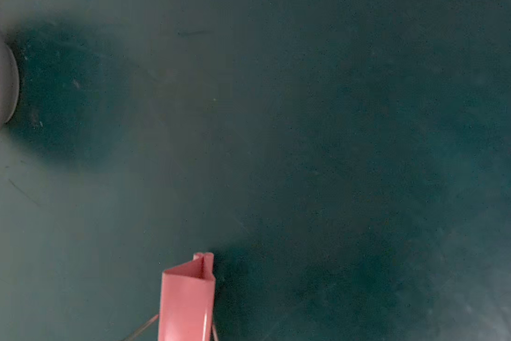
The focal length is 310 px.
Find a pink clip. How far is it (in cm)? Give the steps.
Location: (188, 280)
Edges: (158, 324), (211, 328)
Size in pixels = √((211 - 158)² + (328 - 324)²) = 53 px
Real size ≈ 1.7 cm
Distance from the camera = focal length × real size / size in pixels = 310 × 1.7 / 53 = 9.9 cm
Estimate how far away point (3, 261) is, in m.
0.230
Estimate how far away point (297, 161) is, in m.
0.120
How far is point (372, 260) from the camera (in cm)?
11.1
